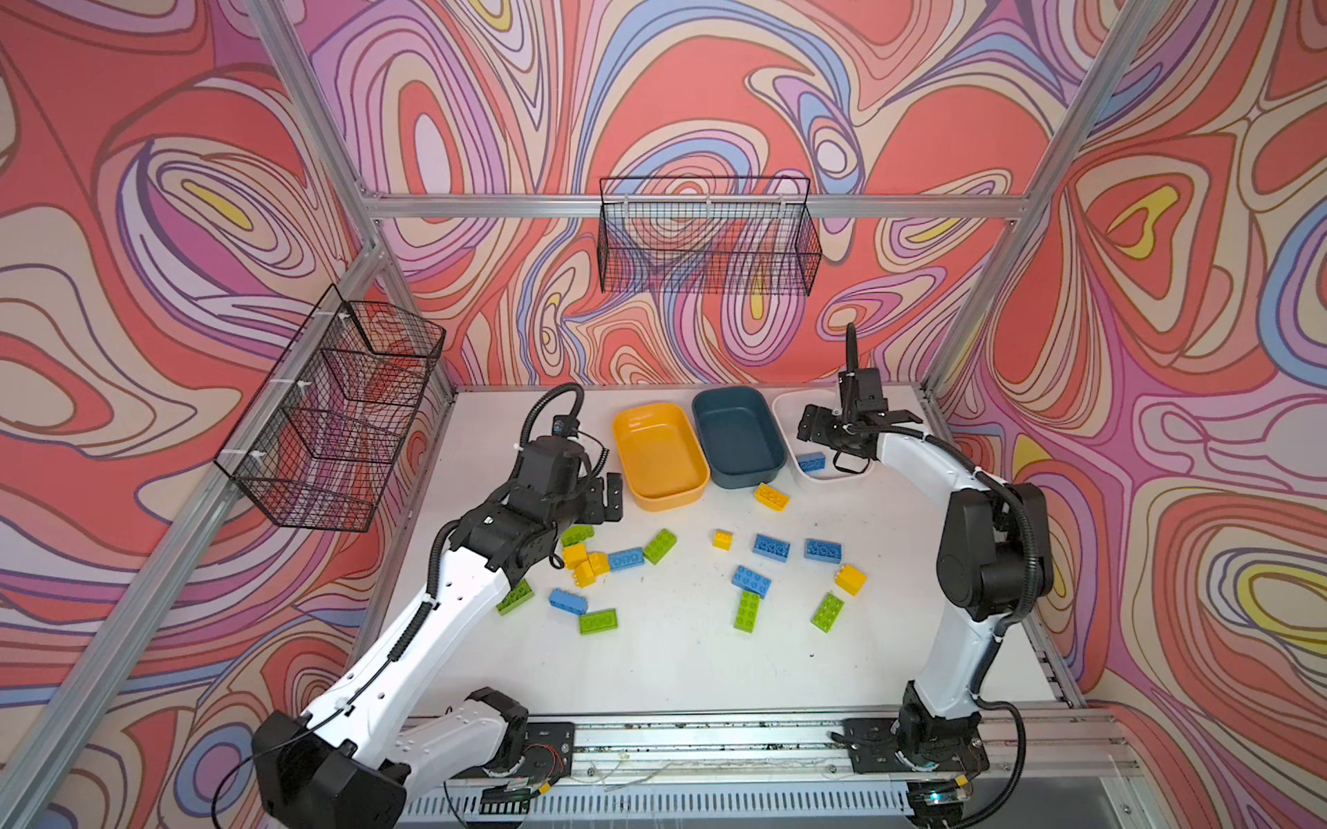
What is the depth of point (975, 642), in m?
0.57
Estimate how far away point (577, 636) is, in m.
0.85
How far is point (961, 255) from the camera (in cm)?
103.2
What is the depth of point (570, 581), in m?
0.92
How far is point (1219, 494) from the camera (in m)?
0.61
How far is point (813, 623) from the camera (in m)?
0.87
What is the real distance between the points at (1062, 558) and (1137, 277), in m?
0.46
